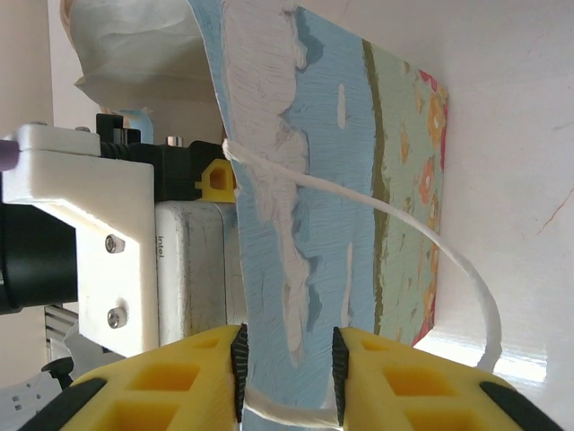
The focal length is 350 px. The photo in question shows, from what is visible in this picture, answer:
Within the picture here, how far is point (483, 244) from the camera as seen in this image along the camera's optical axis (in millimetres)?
293

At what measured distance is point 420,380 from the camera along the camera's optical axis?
71 mm

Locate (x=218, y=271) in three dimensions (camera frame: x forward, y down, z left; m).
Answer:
(0.105, 0.017, 0.020)

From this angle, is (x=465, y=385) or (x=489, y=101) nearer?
(x=465, y=385)

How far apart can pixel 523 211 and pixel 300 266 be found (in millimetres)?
235

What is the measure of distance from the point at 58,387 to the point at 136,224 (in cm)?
49.8

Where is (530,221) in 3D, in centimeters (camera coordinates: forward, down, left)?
(27.4, 0.5, -19.2)

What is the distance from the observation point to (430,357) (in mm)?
72

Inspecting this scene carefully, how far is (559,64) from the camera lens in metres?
0.26

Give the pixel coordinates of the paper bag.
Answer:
(305, 180)

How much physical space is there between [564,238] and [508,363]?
0.364 feet

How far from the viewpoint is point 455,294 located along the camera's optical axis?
307 mm

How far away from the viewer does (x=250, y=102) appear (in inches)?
4.37

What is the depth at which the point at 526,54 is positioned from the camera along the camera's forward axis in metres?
0.27

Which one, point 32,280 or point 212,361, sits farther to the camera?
point 32,280

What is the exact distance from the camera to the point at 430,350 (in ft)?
1.06

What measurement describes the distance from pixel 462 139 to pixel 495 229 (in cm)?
7.9
